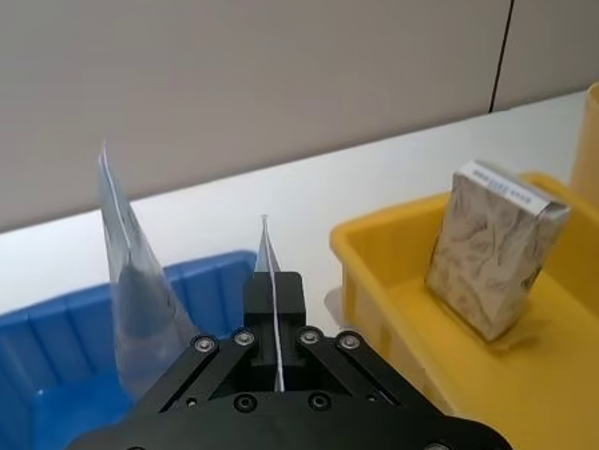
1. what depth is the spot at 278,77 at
about 20.1 inches
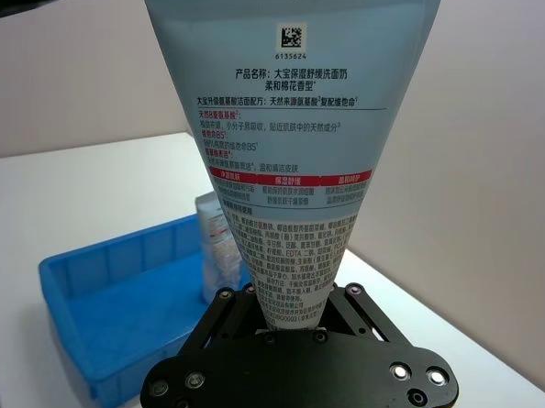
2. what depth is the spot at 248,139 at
about 3.6 inches
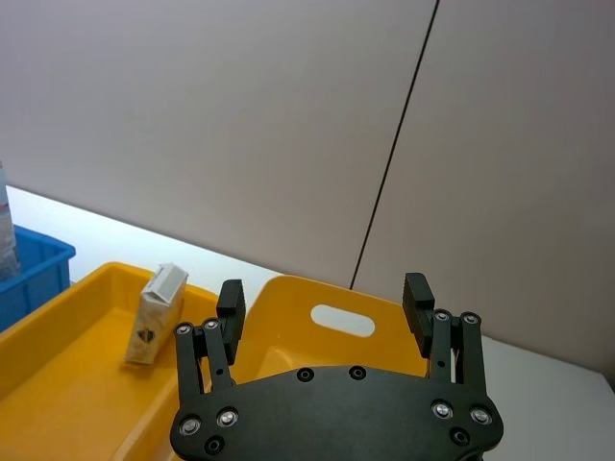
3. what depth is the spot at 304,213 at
about 24.7 inches
